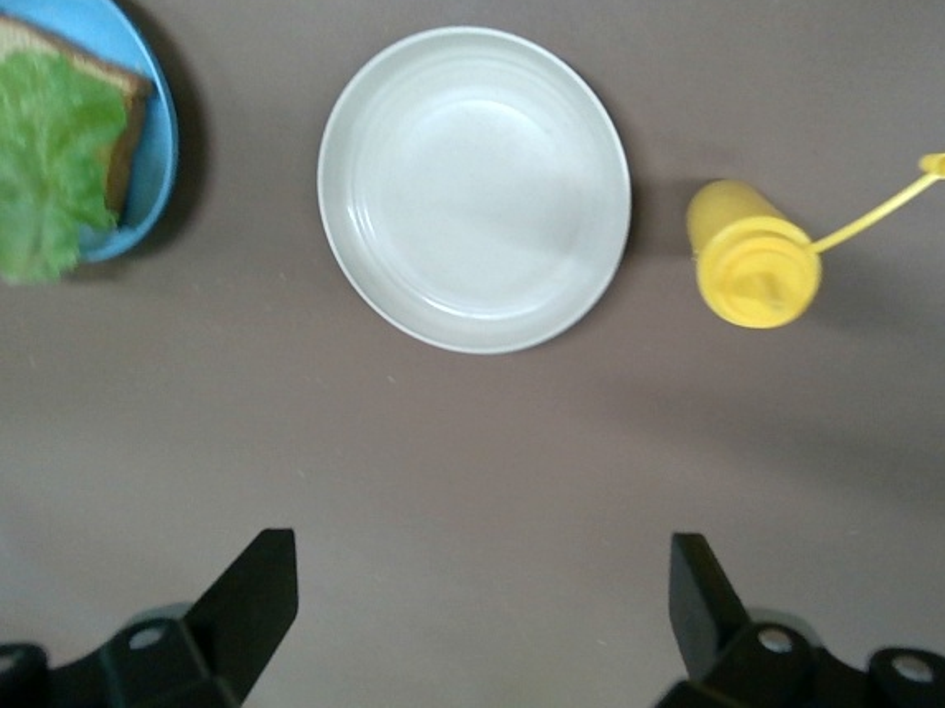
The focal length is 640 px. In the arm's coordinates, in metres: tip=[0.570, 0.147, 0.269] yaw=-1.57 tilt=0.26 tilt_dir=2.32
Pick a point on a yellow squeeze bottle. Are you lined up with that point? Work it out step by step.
Yellow squeeze bottle: at (756, 261)
Going straight down, the gripper lands at: (587, 293)
Error right in the image ≈ 0.079 m
Error up in the image ≈ 0.051 m
Image right, in the arm's axes = (cos(yaw), sin(yaw)) = (cos(-1.57), sin(-1.57)) = (0.001, -1.000)
Image up, in the arm's axes = (-sin(yaw), cos(yaw)) = (1.000, 0.001)
Move = error right × image right + error up × image up = 0.079 × (0.001, -1.000) + 0.051 × (1.000, 0.001) = (0.051, -0.079) m
Target = tip + move = (0.570, 0.147) + (0.051, -0.079) = (0.621, 0.068) m
Length of the move = √(0.051² + (-0.079)²) = 0.094 m
Lined up (within 0.02 m)? 0.094 ≥ 0.02, so no
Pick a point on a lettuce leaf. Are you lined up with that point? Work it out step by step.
Lettuce leaf: at (63, 118)
Going straight down, the gripper lands at: (587, 293)
Error right in the image ≈ -0.344 m
Error up in the image ≈ 0.112 m
Image right, in the arm's axes = (cos(yaw), sin(yaw)) = (cos(-1.57), sin(-1.57)) = (0.001, -1.000)
Image up, in the arm's axes = (-sin(yaw), cos(yaw)) = (1.000, 0.001)
Move = error right × image right + error up × image up = -0.344 × (0.001, -1.000) + 0.112 × (1.000, 0.001) = (0.112, 0.344) m
Target = tip + move = (0.570, 0.147) + (0.112, 0.344) = (0.682, 0.491) m
Length of the move = √(0.112² + 0.344²) = 0.362 m
Lined up (within 0.02 m)? 0.362 ≥ 0.02, so no
